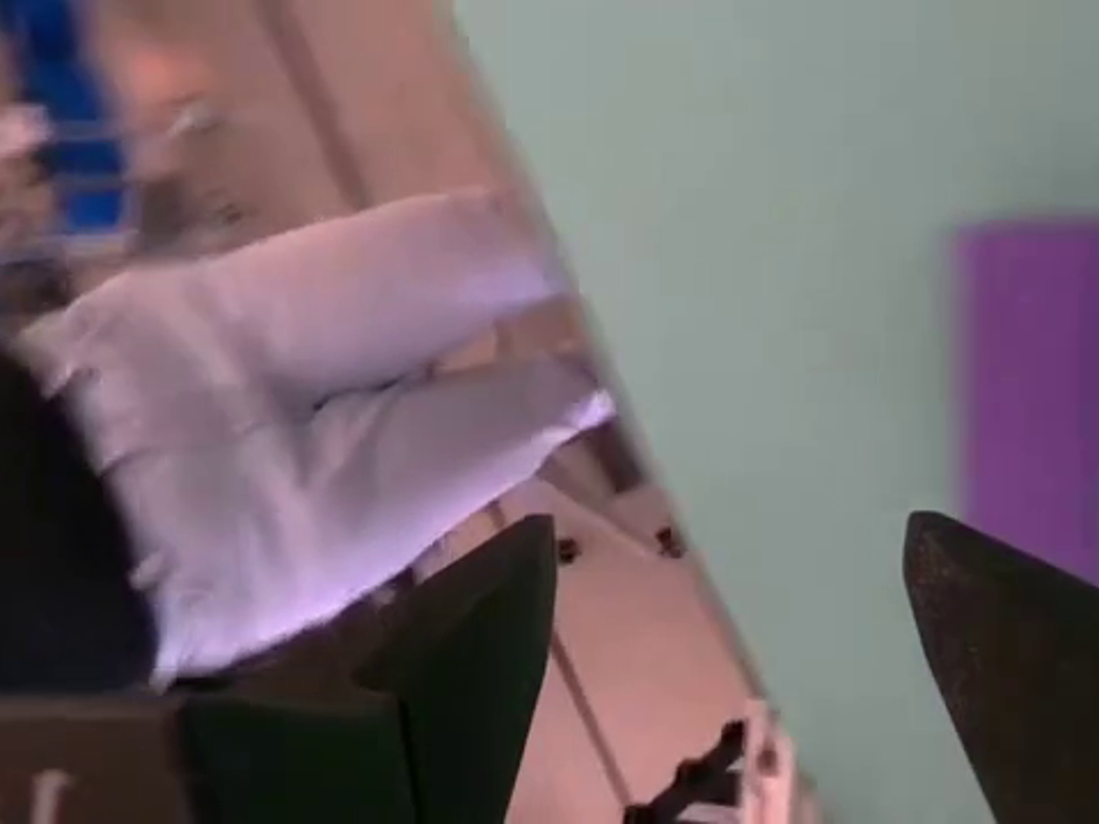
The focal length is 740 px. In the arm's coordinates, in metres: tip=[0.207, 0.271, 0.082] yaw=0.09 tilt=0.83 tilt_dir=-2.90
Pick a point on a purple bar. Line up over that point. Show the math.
Purple bar: pixel (1045, 392)
Where the gripper would land: (969, 397)
Gap right in the image ≈ 0.017 m
Gap up in the image ≈ 0.011 m
Image right, in the arm's axes = (cos(yaw), sin(yaw)) = (cos(0.09), sin(0.09)) = (0.996, 0.090)
Image up, in the arm's axes = (-sin(yaw), cos(yaw)) = (-0.090, 0.996)
Move = gap right × image right + gap up × image up = 0.017 × (0.996, 0.090) + 0.011 × (-0.090, 0.996) = (0.016, 0.012) m
Goal = tip + move = (0.207, 0.271) + (0.016, 0.012) = (0.223, 0.283) m
Length of the move = √(0.016² + 0.012²) = 0.02000 m
Lined up already (within 0.02 m)? 0.02000 ≥ 0.02, so no
